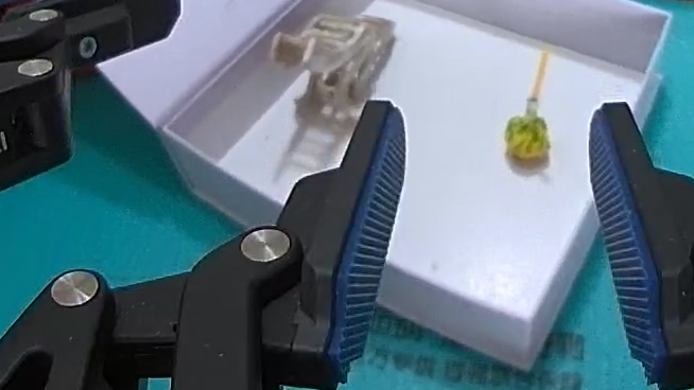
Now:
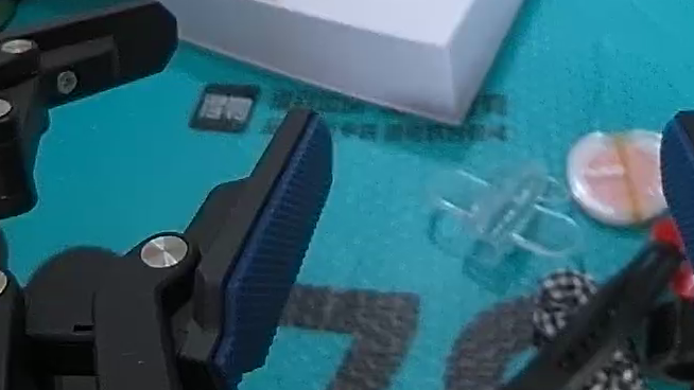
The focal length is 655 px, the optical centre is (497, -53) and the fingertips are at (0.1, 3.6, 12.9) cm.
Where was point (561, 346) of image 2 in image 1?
out of view
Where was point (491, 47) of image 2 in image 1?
[571, 270]
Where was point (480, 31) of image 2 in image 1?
[559, 248]
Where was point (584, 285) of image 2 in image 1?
out of view
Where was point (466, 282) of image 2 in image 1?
out of view
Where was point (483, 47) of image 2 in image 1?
[561, 269]
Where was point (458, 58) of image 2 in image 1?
[533, 282]
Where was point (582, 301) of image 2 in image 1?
out of view
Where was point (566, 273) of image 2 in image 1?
out of view
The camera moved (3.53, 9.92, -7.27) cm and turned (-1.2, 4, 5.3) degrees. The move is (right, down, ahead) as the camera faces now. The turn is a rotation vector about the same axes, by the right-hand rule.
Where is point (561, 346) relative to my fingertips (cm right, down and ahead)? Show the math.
Match in image 1: out of view, so can't triangulate
Estimated depth ≈ 20.8 cm
Right of the camera ≈ 2.4 cm
Down from the camera ≈ 14.7 cm
From the fingertips = (right, down, depth) − fingertips = (2.4, 14.7, 20.8) − (0.1, 3.6, 12.9) = (2.3, 11.1, 7.9) cm
Is that point where the fingertips would close? no
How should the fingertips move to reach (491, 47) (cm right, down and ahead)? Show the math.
Match in image 1: (571, 270)
Lens distortion: too large to triangulate
Estimated depth ≈ 38.0 cm
Right of the camera = (x − centre x) × depth ÷ focal length = (491 − 497) × 38.0 ÷ 655 = -0.3 cm
Down from the camera = (y − centre y) × depth ÷ focal length = (47 − (-53)) × 38.0 ÷ 655 = 5.8 cm
From the fingertips = (right, down, depth) − fingertips = (-0.3, 5.8, 38.0) − (0.1, 3.6, 12.9) = (-0.4, 2.2, 25.1) cm
Is that point where the fingertips would close? no
